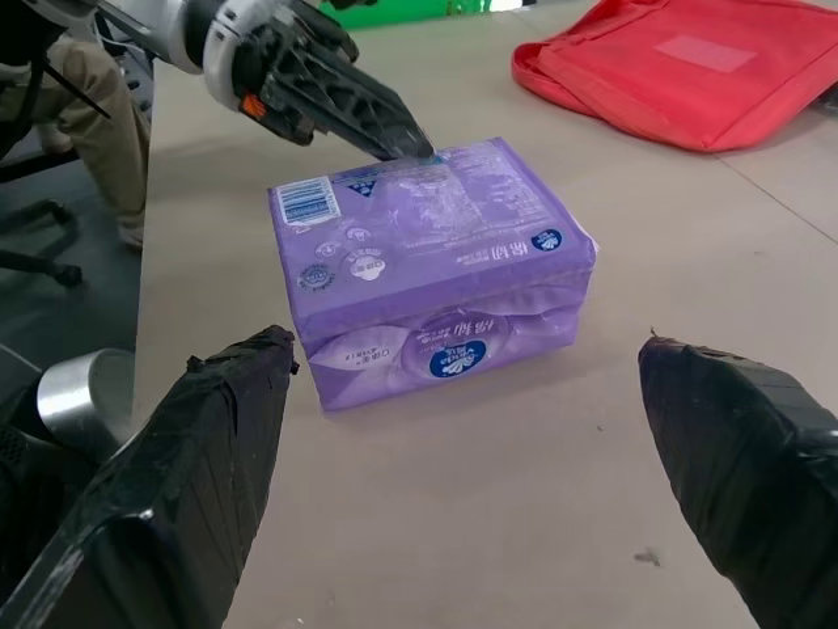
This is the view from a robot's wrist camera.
Query: If the purple pack were nudged slightly rightward in the image, would it get farther sideways from the red pouch?
Result: no
Query: Starting at the red pouch in the picture, which direction, left or right, leads horizontally to the purple pack?
Result: left
Query: If they were exactly equal in size, which would fill more of the frame: the purple pack or the red pouch?
Result: the purple pack
Query: Would a line sliding down from the top of the photo reach the purple pack before the red pouch?
Result: no
